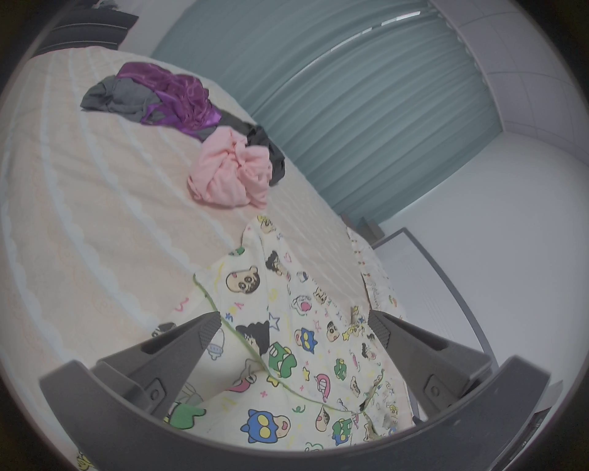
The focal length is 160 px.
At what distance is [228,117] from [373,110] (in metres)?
1.342

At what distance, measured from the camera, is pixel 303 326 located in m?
0.250

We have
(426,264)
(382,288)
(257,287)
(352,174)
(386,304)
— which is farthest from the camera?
(352,174)

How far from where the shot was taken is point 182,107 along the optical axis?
0.810ft

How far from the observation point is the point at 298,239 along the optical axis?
433 millimetres

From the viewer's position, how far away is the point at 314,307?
307 millimetres

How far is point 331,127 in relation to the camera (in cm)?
117.8

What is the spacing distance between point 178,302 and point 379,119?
167.3cm

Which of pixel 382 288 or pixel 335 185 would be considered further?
pixel 335 185

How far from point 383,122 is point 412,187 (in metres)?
0.718

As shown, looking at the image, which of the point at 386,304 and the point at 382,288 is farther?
the point at 382,288

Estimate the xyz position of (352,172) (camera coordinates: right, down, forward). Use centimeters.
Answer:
(55.1, -58.7, 137.4)

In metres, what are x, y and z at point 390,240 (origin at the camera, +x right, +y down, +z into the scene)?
(0.889, 0.048, 1.307)

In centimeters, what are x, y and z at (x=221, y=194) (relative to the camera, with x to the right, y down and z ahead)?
(-11.5, -6.5, 23.6)

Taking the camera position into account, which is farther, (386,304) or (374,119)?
(374,119)

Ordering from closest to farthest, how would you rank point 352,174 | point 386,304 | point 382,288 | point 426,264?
1. point 386,304
2. point 382,288
3. point 426,264
4. point 352,174

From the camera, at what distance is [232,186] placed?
0.247m

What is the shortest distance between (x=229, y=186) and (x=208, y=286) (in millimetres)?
158

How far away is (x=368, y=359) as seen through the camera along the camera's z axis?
1.052 ft

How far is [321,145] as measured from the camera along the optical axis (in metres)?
1.271

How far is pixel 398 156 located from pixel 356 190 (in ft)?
1.742

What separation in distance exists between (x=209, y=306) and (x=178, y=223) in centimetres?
11.3

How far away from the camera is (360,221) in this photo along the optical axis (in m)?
1.652
